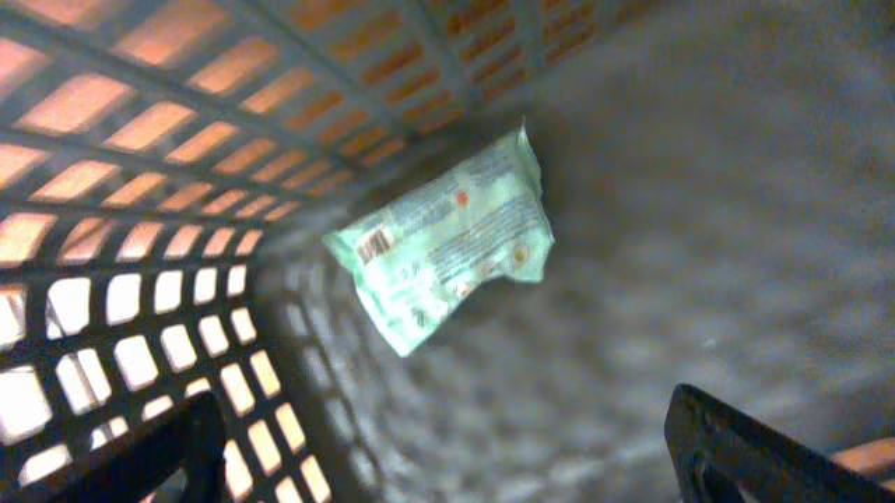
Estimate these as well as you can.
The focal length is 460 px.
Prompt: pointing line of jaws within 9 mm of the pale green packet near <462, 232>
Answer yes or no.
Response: no

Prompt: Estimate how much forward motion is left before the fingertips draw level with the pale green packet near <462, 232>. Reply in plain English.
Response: Approx. 137 mm.

